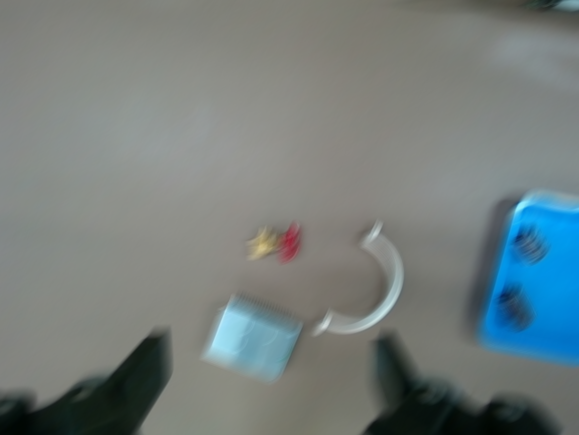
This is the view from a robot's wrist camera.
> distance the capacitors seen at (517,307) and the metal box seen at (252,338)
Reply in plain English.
Approximately 451 millimetres.
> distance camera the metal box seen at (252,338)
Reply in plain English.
The depth is 585 millimetres.
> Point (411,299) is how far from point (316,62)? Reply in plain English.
Approximately 436 millimetres.
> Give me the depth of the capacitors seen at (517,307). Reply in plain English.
About 588 millimetres from the camera.
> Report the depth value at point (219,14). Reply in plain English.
About 568 millimetres.
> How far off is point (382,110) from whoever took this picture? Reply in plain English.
Roughly 582 millimetres.
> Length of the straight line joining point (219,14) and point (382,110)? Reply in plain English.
309 millimetres or so.
